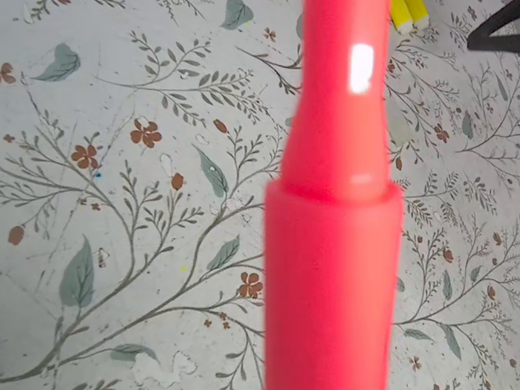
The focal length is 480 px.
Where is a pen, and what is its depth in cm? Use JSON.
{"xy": [332, 203], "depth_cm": 4.8}
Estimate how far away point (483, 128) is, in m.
0.490
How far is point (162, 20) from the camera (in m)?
0.291
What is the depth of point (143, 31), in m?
0.280
